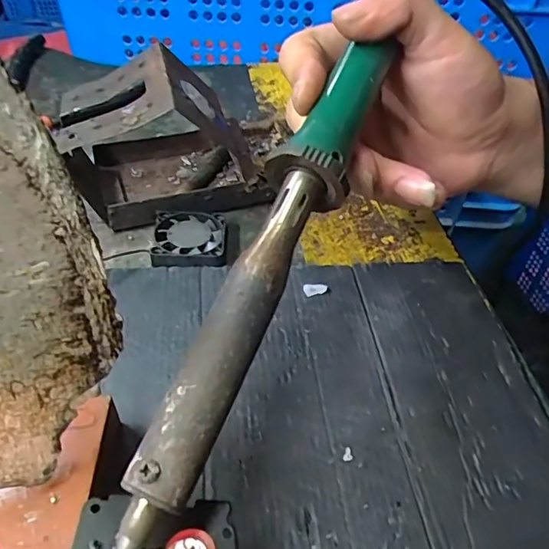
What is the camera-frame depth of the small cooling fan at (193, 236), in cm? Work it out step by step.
Edge pixels: (150, 249), (226, 249)
Real span across the line of sight ≈ 4.4 cm
Apparent span = 226 - 150 = 76 px
Focal length ≈ 510 px
Depth = focal length · real span / apparent span = 510 · 4.4 / 76 = 29.5 cm
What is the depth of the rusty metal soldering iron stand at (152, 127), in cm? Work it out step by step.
Edge pixels: (154, 43), (237, 209)
Real span across the line of sight ≈ 11.1 cm
Apparent span = √((237 - 154)² + (209 - 43)²) = 186 px
Depth = focal length · real span / apparent span = 510 · 11.1 / 186 = 30.4 cm
